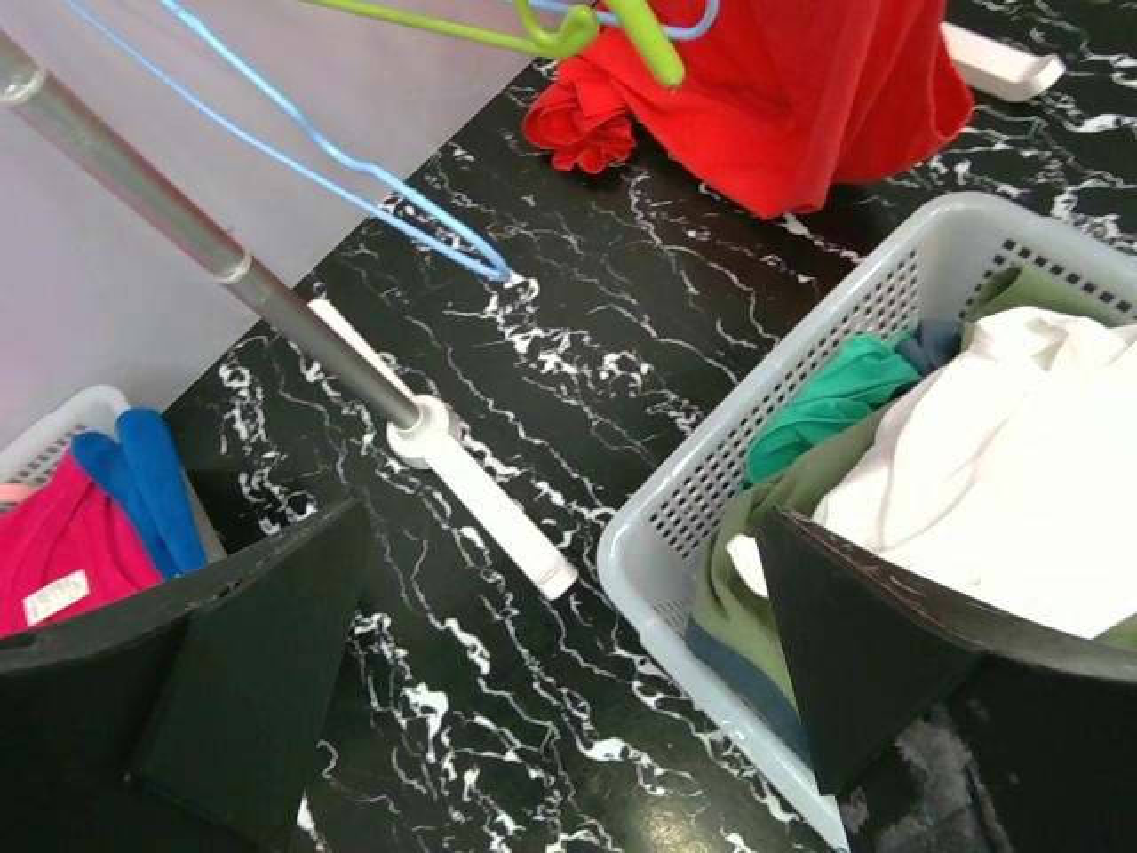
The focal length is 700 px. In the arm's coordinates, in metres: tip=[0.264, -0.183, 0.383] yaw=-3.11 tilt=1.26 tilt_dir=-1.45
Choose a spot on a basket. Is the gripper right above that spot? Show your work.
Basket: pixel (962, 239)
Where the gripper would land: (686, 638)
Error right in the picture ≈ 0.191 m
Error up in the picture ≈ 0.248 m
Picture right, in the arm's axes = (cos(yaw), sin(yaw)) = (cos(-3.11), sin(-3.11)) = (-1.000, -0.032)
Picture up, in the arm's axes = (-sin(yaw), cos(yaw)) = (0.032, -1.000)
Move = error right × picture right + error up × picture up = 0.191 × (-1.000, -0.032) + 0.248 × (0.032, -1.000) = (-0.183, -0.254) m
Goal = tip + move = (0.264, -0.183) + (-0.183, -0.254) = (0.081, -0.437) m
Distance to move = √((-0.183)² + (-0.254)²) = 0.313 m
Lined up (within 0.02 m)? 0.313 ≥ 0.02, so no
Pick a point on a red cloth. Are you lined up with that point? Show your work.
Red cloth: pixel (846, 111)
Where the gripper would land: (686, 638)
Error right in the picture ≈ 0.121 m
Error up in the picture ≈ 0.305 m
Picture right, in the arm's axes = (cos(yaw), sin(yaw)) = (cos(-3.11), sin(-3.11)) = (-1.000, -0.032)
Picture up, in the arm's axes = (-sin(yaw), cos(yaw)) = (0.032, -1.000)
Move = error right × picture right + error up × picture up = 0.121 × (-1.000, -0.032) + 0.305 × (0.032, -1.000) = (-0.111, -0.309) m
Goal = tip + move = (0.264, -0.183) + (-0.111, -0.309) = (0.153, -0.492) m
Distance to move = √((-0.111)² + (-0.309)²) = 0.328 m
Lined up (within 0.02 m)? 0.328 ≥ 0.02, so no
